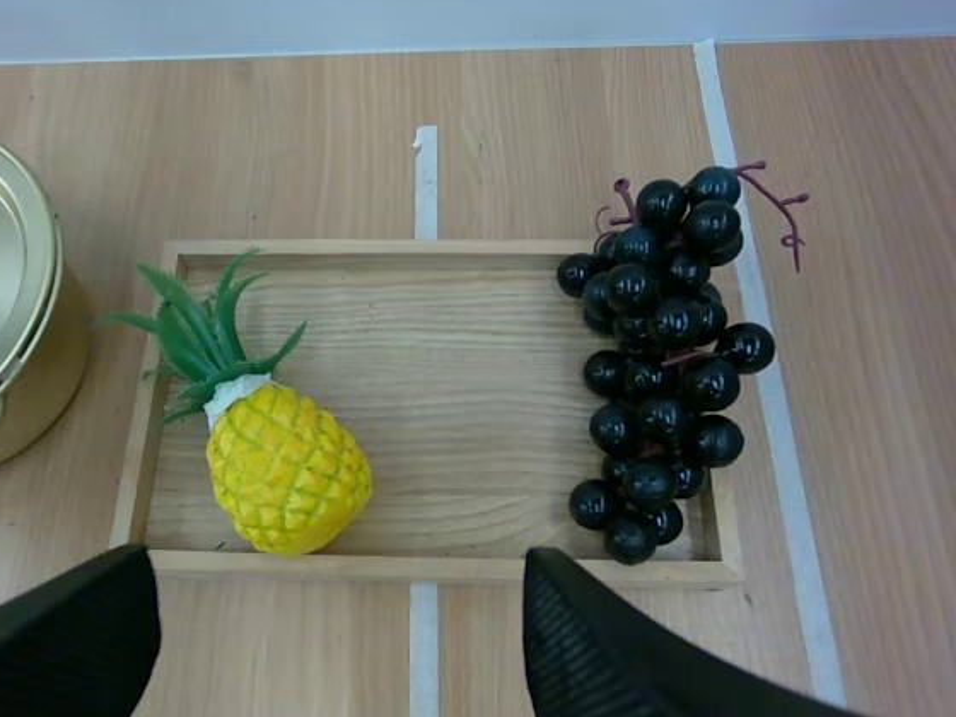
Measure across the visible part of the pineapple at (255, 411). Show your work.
Actual size ≈ 11.2 cm
Opposite edges: (199, 303), (325, 544)
Apparent size = √((325 - 199)² + (544 - 303)²) = 272 px
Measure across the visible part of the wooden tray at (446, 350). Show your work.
Actual size ≈ 15.8 cm
Opposite edges: (427, 577), (435, 241)
Apparent size = √((435 - 427)² + (577 - 241)²) = 336 px
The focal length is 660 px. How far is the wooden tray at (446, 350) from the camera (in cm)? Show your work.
Distance from the camera = focal length × actual size / apparent size = 660 × 15.8 / 336 = 31.0 cm
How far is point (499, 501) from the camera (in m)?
0.293
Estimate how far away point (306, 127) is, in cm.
38.0
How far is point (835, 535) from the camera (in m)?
0.288
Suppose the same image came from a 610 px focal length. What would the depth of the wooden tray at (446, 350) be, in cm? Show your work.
Distance from the camera = focal length × actual size / apparent size = 610 × 15.8 / 336 = 28.7 cm
